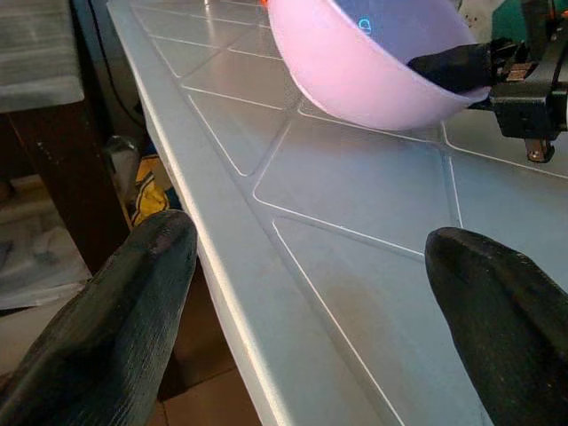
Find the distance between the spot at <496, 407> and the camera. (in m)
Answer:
0.069
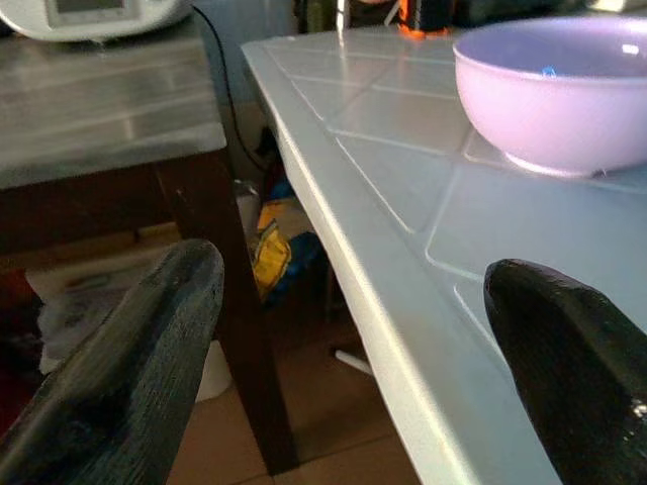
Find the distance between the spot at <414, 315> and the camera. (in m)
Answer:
0.162
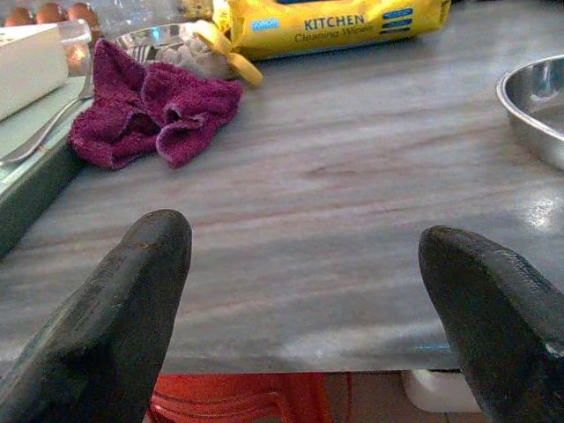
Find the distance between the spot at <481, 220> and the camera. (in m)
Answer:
0.183
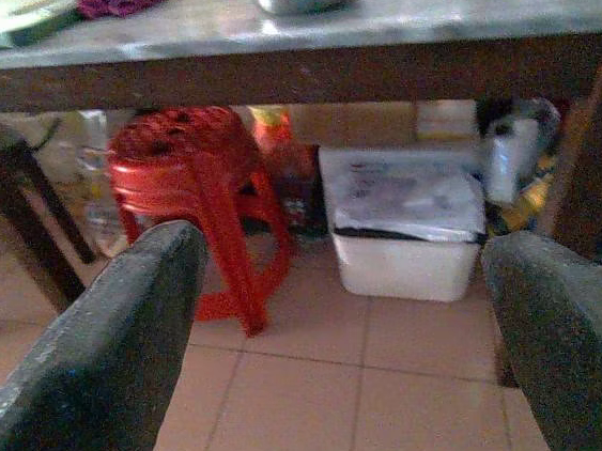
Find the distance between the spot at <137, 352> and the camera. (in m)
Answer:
0.066
